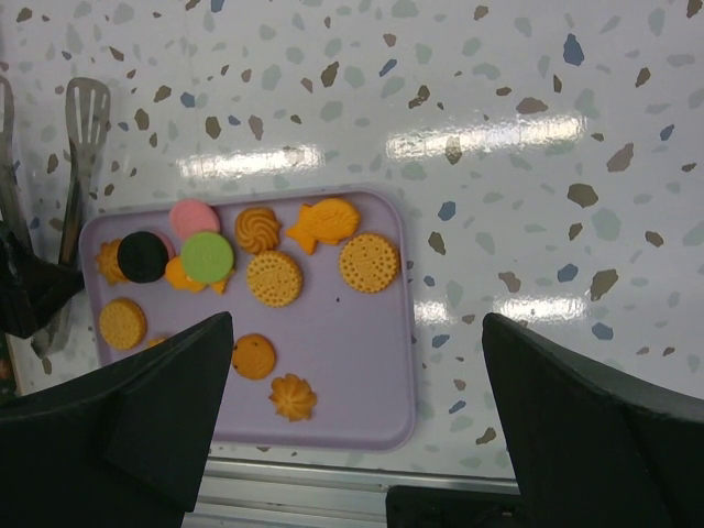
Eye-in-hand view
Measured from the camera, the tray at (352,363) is 37cm away.
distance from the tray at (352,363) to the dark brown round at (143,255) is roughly 20cm
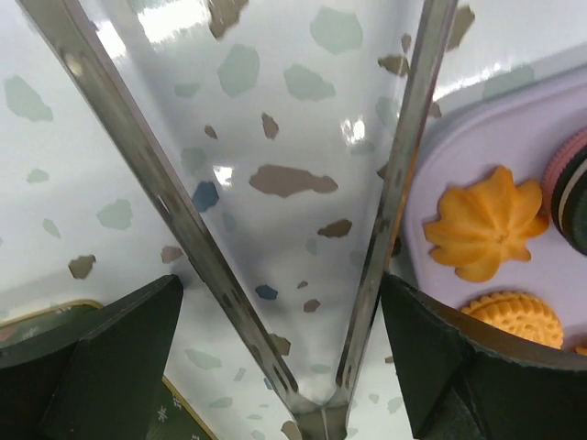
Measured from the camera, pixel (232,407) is 19cm away.
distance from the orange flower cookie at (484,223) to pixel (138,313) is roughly 12cm
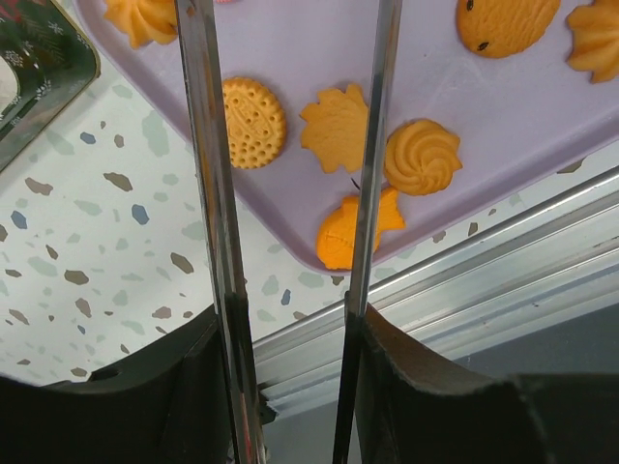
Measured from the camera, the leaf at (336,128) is 19cm away.
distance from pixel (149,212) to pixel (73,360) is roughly 21cm
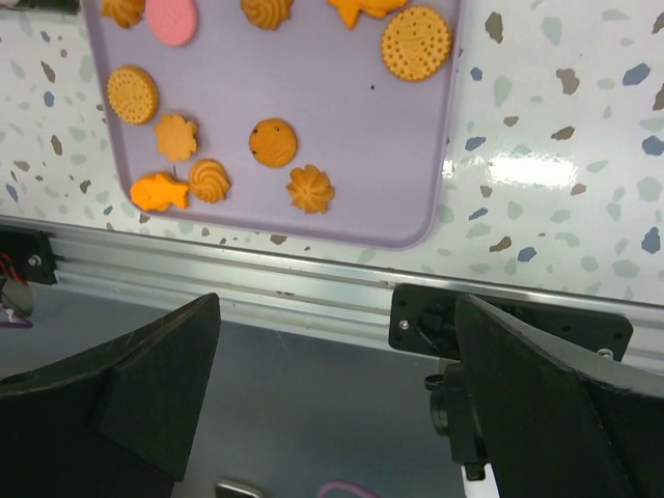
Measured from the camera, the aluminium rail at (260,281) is 42cm away.
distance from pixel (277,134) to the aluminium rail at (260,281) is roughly 15cm
